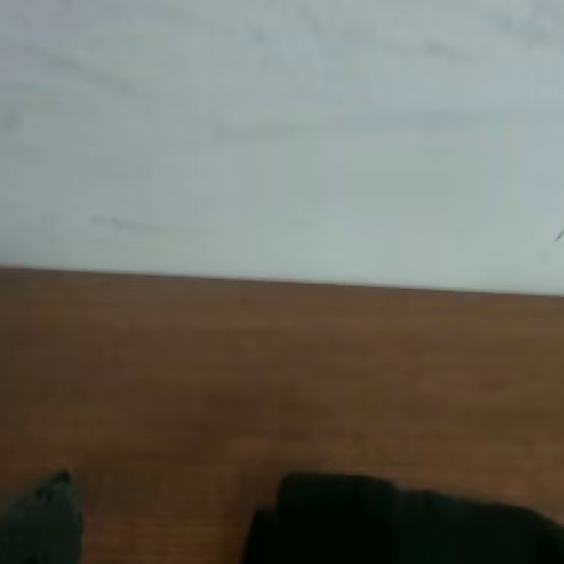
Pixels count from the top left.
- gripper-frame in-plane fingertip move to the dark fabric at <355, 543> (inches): right 0.1 and down 2.6
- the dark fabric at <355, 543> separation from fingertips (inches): 3.1
